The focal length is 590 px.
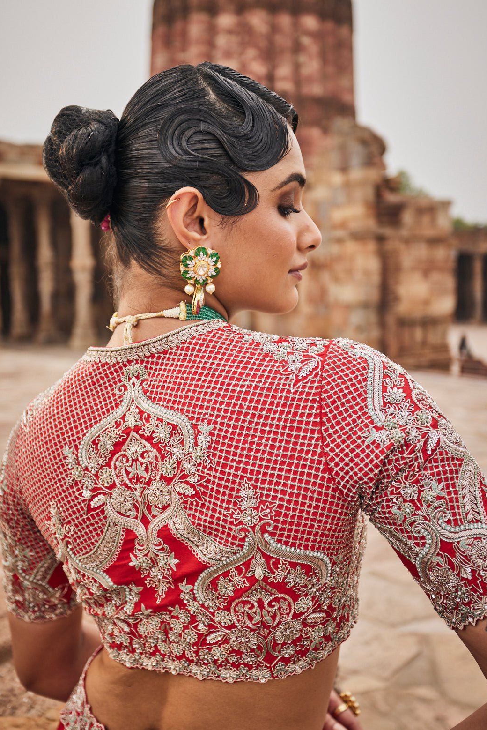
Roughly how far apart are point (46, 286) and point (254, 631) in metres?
19.6

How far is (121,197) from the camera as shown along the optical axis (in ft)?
3.49

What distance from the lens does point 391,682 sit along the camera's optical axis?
230 centimetres

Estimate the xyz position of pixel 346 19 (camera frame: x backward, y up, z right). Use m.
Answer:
(-14.02, 8.22, 2.45)

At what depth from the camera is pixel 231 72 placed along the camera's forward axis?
103cm

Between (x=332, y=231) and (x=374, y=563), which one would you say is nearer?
(x=374, y=563)

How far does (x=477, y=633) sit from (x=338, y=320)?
9.93m

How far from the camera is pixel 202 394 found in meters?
0.88

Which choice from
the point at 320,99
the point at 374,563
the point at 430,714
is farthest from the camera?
the point at 320,99

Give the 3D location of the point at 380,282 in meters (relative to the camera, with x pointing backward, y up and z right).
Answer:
(-10.43, 1.47, 2.43)

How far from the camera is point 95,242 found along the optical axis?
20.2 meters

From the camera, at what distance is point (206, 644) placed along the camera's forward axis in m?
0.93

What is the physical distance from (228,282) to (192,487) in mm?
369

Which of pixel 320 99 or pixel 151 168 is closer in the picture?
pixel 151 168

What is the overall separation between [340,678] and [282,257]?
6.45 feet

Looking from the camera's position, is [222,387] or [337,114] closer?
[222,387]

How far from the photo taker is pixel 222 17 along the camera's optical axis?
13441 mm

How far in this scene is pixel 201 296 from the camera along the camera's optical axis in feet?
3.31

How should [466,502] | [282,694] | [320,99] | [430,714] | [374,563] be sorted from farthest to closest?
[320,99], [374,563], [430,714], [282,694], [466,502]

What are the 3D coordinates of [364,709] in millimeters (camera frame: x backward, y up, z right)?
(-2152, -1258, 443)

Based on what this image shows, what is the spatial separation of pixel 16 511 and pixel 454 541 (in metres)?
0.81

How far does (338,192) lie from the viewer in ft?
34.6

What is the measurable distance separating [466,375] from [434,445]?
451 inches
